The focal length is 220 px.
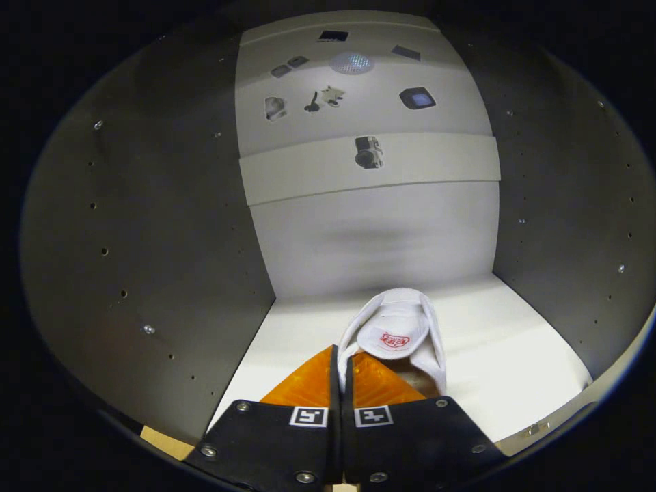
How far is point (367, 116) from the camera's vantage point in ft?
0.73

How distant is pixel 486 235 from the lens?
0.25m

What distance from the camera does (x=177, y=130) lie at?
0.14 meters

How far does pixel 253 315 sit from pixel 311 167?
21.6 cm

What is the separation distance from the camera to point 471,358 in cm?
14.7

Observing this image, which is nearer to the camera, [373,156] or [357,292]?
[373,156]

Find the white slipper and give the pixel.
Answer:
[396, 333]

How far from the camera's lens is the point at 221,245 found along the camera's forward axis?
0.21 metres

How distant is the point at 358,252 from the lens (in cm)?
28.2

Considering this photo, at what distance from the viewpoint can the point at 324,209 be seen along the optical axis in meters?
0.27

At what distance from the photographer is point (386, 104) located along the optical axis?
215mm

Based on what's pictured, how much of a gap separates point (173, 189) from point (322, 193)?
0.17 meters

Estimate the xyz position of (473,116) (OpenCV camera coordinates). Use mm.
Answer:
(187, -201, 198)

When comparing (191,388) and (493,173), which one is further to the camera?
(493,173)

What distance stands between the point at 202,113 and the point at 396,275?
0.33 meters

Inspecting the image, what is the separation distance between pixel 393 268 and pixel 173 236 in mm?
255

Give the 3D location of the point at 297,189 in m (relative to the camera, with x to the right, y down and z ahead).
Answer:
(-0.037, -0.078, 0.260)

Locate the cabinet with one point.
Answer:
[139, 240]
